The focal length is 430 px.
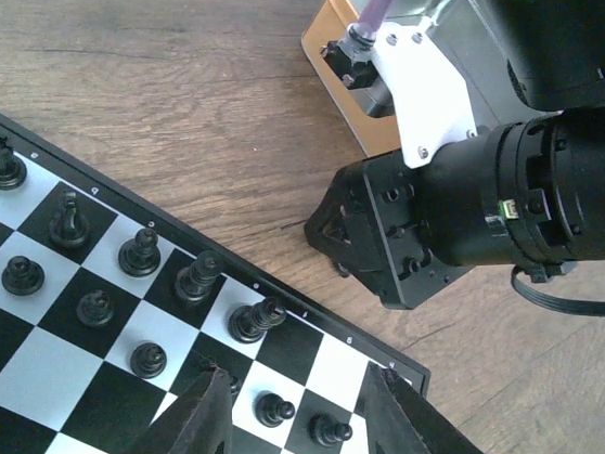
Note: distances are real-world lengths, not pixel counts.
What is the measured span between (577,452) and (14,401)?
37.3 centimetres

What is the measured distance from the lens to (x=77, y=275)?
19.2 centimetres

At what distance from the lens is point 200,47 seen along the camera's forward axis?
0.980ft

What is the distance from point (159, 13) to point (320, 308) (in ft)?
0.746

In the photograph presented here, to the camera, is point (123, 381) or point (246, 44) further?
point (246, 44)

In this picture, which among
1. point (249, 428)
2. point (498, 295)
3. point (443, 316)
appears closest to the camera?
point (249, 428)

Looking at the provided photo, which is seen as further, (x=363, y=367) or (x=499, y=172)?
(x=363, y=367)

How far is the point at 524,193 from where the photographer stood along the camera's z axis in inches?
5.78

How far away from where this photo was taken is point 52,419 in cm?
16.7

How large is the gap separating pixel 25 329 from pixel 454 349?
0.261 metres

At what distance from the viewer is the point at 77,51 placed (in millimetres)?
254

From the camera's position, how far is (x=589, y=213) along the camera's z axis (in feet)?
0.441

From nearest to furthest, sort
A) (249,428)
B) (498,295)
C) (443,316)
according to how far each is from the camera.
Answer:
1. (249,428)
2. (443,316)
3. (498,295)

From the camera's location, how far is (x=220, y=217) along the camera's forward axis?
0.255 m

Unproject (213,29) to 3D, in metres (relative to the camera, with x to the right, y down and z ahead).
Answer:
(-0.065, -0.143, 0.310)

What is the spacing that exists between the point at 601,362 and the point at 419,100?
13.06 inches

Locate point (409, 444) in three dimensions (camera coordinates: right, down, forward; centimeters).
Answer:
(1.7, 3.4, 6.5)

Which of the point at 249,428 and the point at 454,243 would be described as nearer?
the point at 454,243

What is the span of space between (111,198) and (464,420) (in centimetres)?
26.0

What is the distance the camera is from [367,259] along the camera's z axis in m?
0.186

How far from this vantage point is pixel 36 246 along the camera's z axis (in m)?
0.189

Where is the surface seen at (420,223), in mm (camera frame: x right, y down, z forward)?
(51, -1, 186)

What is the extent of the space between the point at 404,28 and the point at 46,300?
0.207 meters
